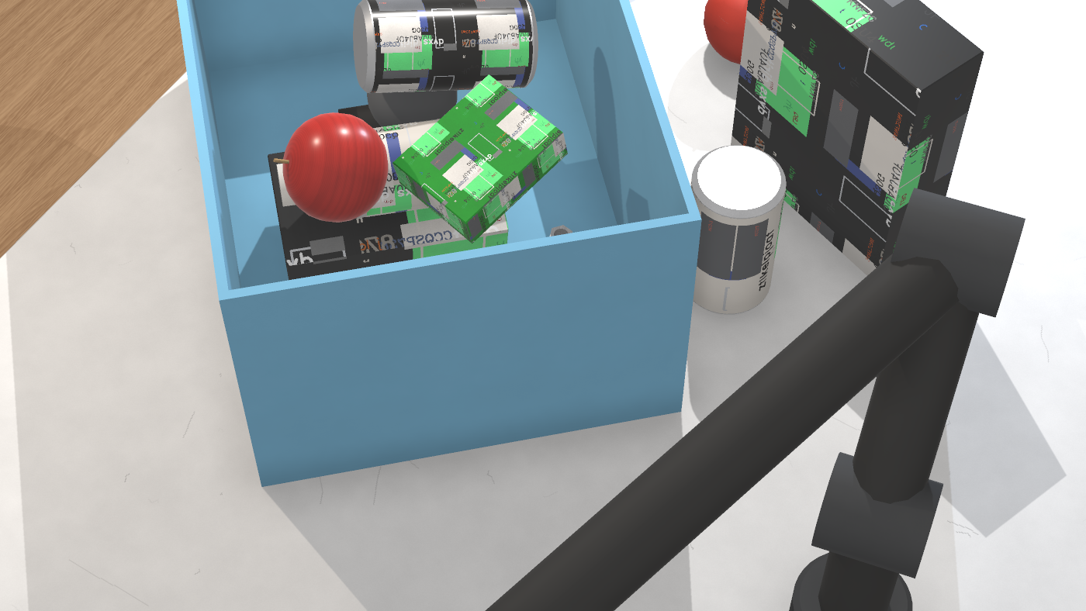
Query: What is the distance between the camera and the can located at column 444, row 44 (metres)?
Result: 1.35
Query: How long would a straight line from the can located at column 444, row 44 to the box located at column 855, row 110 be (metres)?
Result: 0.29
Query: Tell me which of point column 838, row 395 and the box located at column 855, row 110 is more distant from the lens.
Result: box located at column 855, row 110
Query: How far away does point column 349, row 418 sit from the point where this was shot (metres)?
Result: 1.30
Query: depth from camera for point column 823, row 90
[metres]
Result: 1.37
Query: Compute the depth of point column 260, row 416 in camera coordinates. [metres]
Result: 1.28
Query: From this vantage point, how far off is point column 1053, row 295 (metres)?
Result: 1.45
Query: Depth of point column 1072, row 489 from the viewer (metres)?
Result: 1.35
